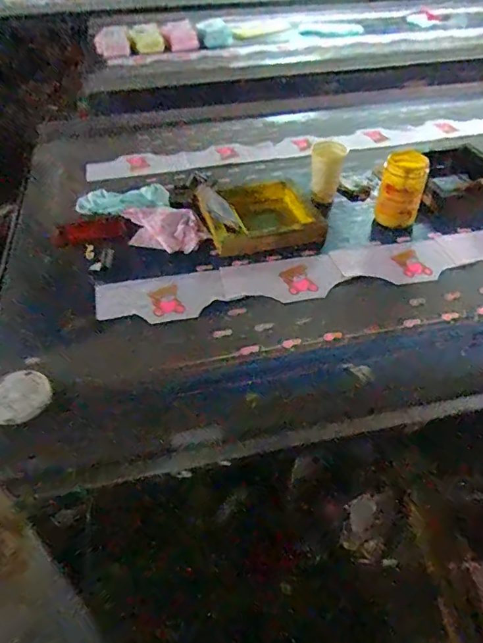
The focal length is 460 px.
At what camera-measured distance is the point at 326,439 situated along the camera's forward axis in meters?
0.698

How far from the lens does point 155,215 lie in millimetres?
1111

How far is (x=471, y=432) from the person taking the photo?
72.5 centimetres

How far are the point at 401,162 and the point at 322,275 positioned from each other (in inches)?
13.01

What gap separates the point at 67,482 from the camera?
0.610 metres

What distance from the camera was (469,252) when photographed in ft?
3.332

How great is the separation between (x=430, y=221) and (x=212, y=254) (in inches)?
21.21

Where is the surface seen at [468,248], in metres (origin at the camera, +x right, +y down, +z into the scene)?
(0.508, -0.163, 1.027)

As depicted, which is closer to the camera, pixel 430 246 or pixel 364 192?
pixel 430 246

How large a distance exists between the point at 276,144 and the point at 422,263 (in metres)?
0.835

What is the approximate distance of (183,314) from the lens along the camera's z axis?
0.892 m

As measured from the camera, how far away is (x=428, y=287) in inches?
36.38

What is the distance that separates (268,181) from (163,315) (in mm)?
588

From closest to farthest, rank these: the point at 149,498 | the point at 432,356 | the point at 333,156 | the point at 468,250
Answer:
the point at 149,498 → the point at 432,356 → the point at 468,250 → the point at 333,156

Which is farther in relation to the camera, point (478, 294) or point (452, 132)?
point (452, 132)

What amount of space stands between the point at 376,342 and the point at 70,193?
3.438 feet

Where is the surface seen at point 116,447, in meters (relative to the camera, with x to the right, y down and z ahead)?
(-0.178, 0.179, 0.652)

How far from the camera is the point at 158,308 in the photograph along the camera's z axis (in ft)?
2.942

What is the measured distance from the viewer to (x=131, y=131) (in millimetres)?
1526

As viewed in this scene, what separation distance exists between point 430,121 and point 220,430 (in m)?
1.480

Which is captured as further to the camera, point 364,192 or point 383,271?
point 364,192

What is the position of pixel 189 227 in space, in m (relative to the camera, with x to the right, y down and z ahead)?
(-0.122, -0.224, 1.086)

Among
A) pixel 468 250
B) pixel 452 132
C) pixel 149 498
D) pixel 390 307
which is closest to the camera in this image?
pixel 149 498
